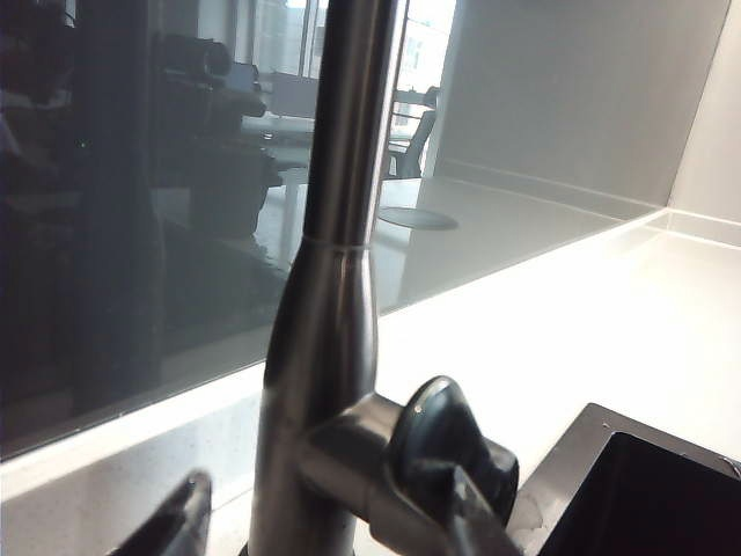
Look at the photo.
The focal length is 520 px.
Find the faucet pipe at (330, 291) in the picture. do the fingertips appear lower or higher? In the picture, the fingertips appear lower than the faucet pipe at (330, 291).
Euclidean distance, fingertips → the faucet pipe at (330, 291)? 7.6 centimeters from the fingertips.
